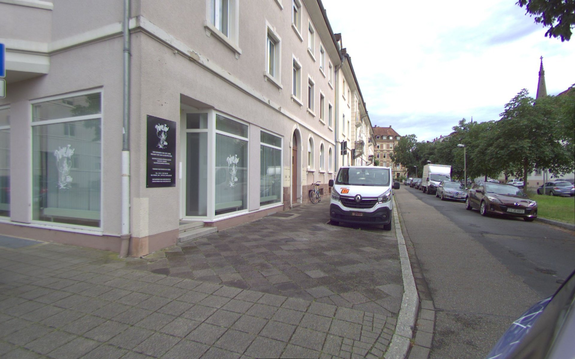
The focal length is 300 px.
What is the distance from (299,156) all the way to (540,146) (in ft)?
60.3

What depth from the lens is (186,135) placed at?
8038mm

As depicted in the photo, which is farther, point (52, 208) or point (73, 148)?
point (52, 208)

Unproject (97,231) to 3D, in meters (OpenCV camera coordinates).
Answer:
(-3.53, 1.02, 5.64)

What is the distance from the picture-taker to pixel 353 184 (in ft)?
30.4

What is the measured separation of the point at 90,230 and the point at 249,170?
14.8ft

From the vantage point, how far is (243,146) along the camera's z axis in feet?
31.0

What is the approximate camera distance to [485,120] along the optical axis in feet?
129

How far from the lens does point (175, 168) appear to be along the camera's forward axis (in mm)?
7150

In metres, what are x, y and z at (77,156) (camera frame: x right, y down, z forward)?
(-4.49, -0.40, 6.49)

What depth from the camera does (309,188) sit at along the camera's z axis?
15.7m

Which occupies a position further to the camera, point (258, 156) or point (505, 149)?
point (505, 149)

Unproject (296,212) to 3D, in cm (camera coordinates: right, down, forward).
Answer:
(52, 135, 1151)

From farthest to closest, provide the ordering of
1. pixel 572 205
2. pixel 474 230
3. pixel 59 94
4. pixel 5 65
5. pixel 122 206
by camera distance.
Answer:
pixel 572 205, pixel 474 230, pixel 59 94, pixel 122 206, pixel 5 65

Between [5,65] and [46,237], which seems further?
[46,237]

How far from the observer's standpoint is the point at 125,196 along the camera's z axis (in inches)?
203

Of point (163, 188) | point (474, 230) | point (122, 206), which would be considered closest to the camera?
point (122, 206)

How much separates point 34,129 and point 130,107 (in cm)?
321

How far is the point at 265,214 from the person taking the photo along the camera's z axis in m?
10.3

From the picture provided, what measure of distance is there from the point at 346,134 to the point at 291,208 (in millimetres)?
15530

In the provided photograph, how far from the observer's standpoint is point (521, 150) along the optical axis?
75.4 feet

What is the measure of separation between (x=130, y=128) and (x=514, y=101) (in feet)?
88.8

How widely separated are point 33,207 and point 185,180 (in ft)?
10.9
